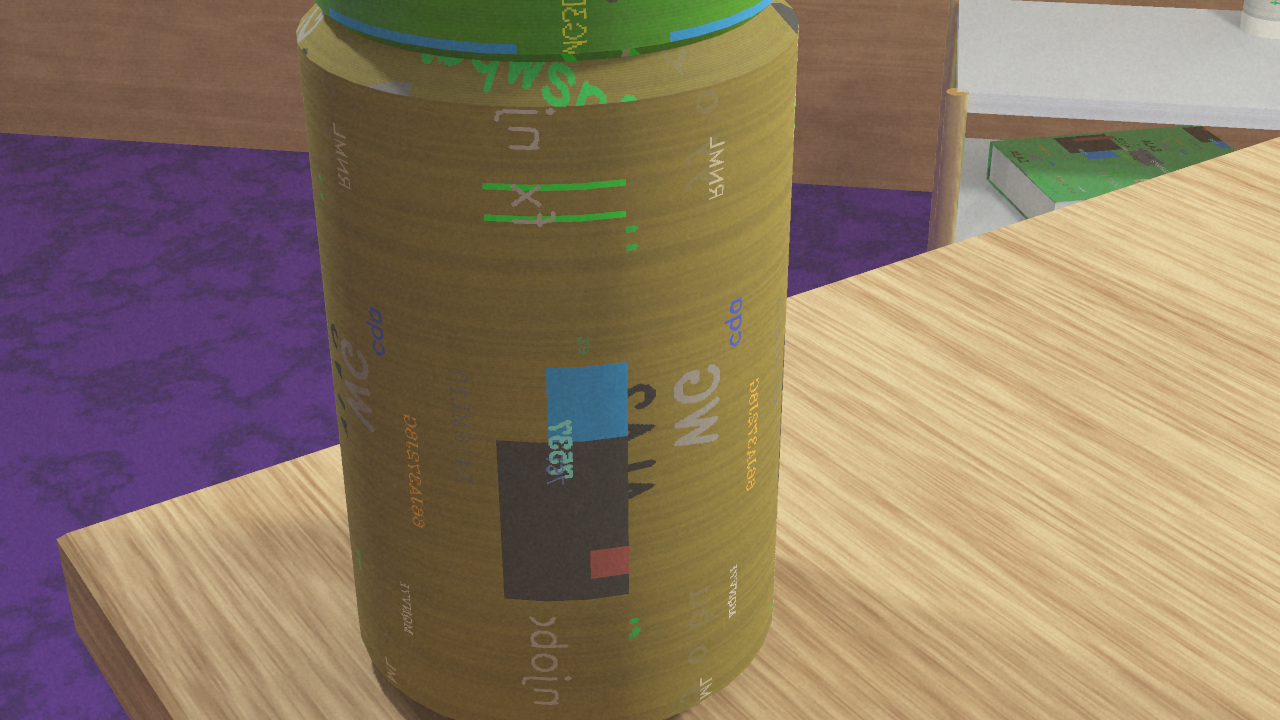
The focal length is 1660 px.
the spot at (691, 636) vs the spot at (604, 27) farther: The spot at (691, 636)
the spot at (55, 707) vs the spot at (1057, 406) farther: The spot at (55, 707)
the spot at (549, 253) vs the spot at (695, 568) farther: The spot at (695, 568)
